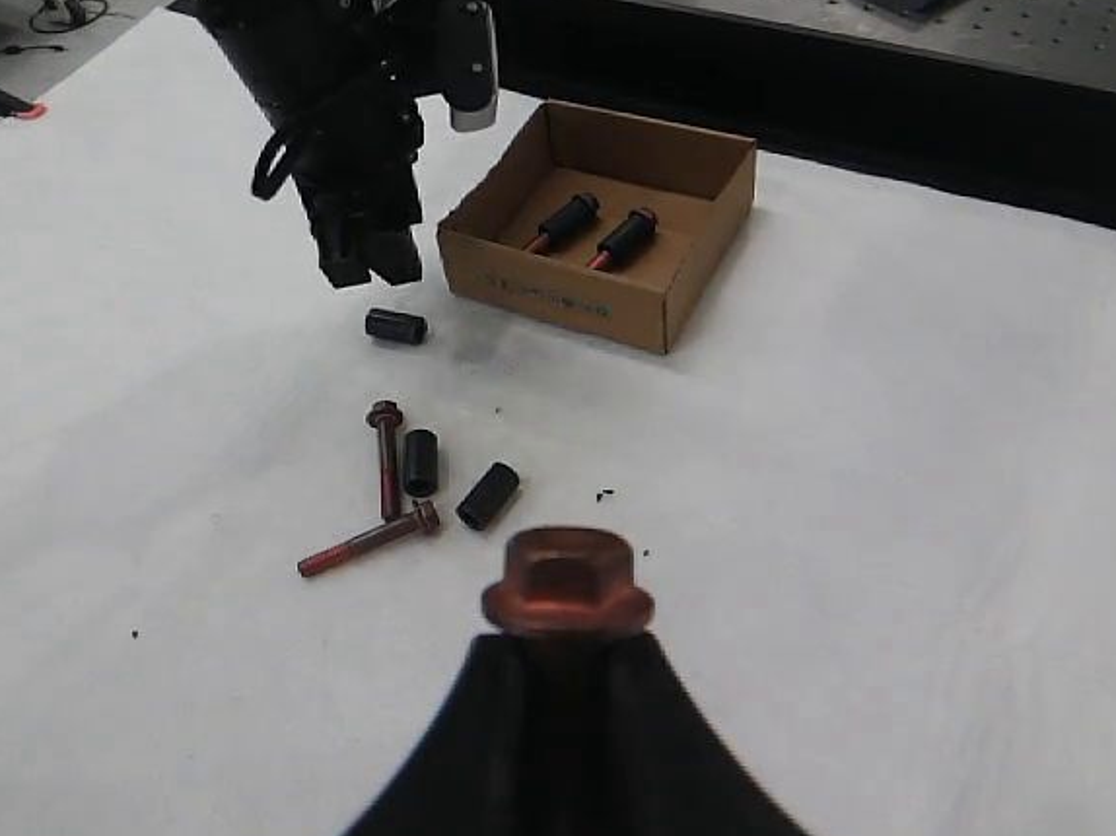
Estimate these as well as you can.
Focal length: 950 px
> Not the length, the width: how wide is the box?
Around 6.3 inches
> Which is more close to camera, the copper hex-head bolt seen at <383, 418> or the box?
The copper hex-head bolt
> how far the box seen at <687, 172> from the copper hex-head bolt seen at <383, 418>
Around 10.1 inches
